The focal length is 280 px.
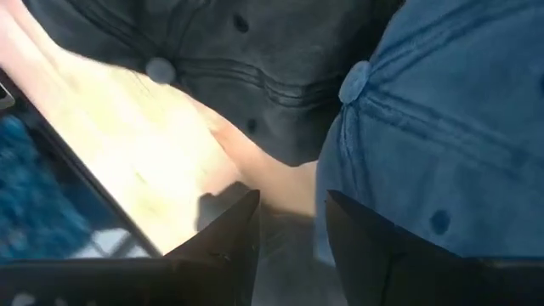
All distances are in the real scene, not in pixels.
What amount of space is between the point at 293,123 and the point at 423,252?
95 millimetres

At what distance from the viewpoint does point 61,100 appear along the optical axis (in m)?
0.250

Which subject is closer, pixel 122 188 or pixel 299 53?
pixel 299 53

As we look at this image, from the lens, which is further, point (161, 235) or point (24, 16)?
point (161, 235)

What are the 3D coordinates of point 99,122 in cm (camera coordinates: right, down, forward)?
(-15.2, -2.8, 24.6)

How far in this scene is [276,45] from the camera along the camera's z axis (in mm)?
131

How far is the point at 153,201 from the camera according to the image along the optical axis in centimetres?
26.7

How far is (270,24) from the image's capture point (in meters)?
0.127

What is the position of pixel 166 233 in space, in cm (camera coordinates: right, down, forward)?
(-10.7, 8.1, 28.3)

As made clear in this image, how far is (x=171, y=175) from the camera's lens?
9.65 inches

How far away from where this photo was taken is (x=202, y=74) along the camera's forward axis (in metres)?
0.177

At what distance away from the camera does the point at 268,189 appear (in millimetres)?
219

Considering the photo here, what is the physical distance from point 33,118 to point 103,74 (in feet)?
0.340

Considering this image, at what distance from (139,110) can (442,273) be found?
0.759 ft

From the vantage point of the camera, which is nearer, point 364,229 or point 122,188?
point 364,229

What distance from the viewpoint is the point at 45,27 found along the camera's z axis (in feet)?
0.459

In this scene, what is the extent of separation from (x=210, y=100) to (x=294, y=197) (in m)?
0.096
